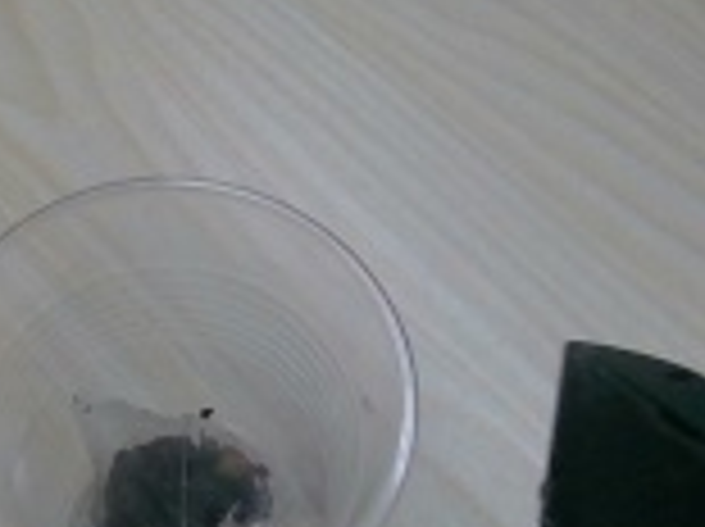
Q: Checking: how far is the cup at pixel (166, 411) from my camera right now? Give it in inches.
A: Maybe 9.1 in.
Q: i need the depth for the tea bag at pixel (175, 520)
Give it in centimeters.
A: 21.8 cm.
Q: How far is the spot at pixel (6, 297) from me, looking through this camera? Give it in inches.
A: It's roughly 6.1 in from the lens.
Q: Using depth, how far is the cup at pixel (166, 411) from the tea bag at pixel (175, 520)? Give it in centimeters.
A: Roughly 2.7 cm.
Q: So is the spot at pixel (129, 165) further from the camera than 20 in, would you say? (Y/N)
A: N
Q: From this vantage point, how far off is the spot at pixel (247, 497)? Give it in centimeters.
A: I'd estimate 22.5 cm.
